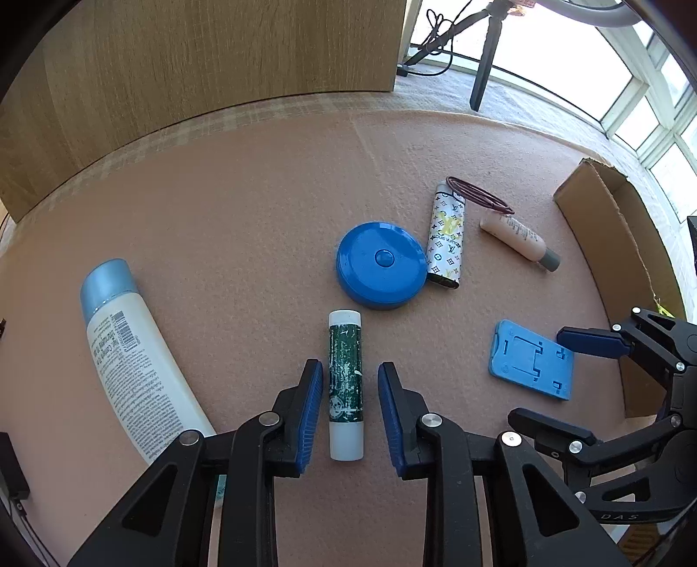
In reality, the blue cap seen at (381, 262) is 49 mm wide.
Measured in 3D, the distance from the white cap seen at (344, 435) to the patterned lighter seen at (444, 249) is 116 mm.
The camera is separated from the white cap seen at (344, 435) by 107 mm.
